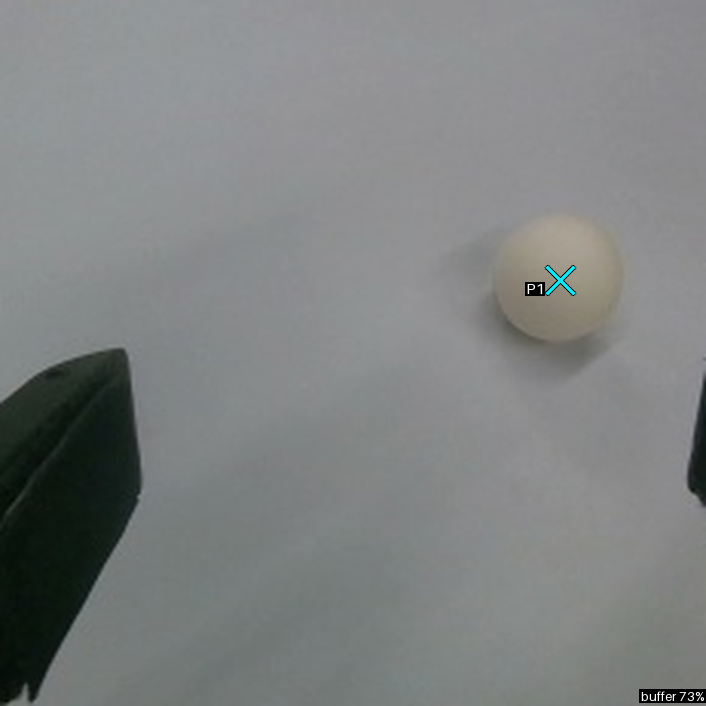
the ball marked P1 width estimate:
3.8 cm
